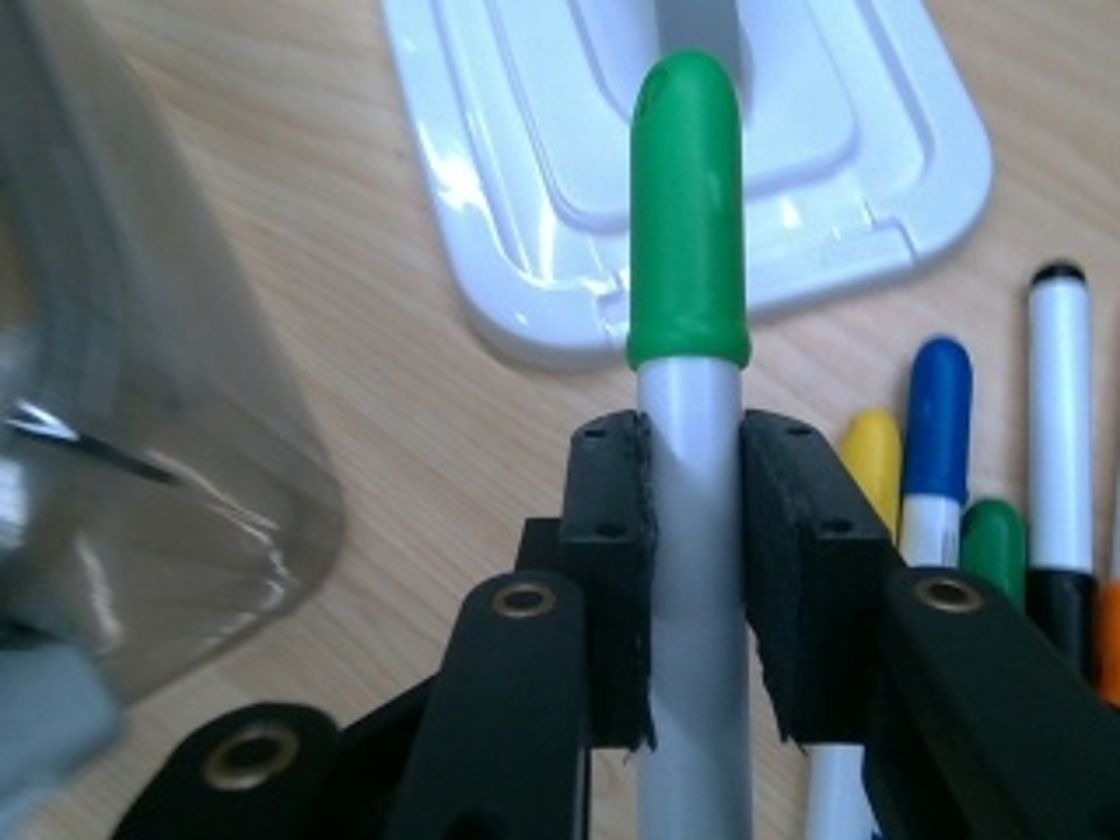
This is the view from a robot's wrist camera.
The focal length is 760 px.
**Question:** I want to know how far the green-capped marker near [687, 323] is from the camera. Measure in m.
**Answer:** Around 0.103 metres

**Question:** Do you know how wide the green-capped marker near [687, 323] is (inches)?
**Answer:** Around 0.6 inches

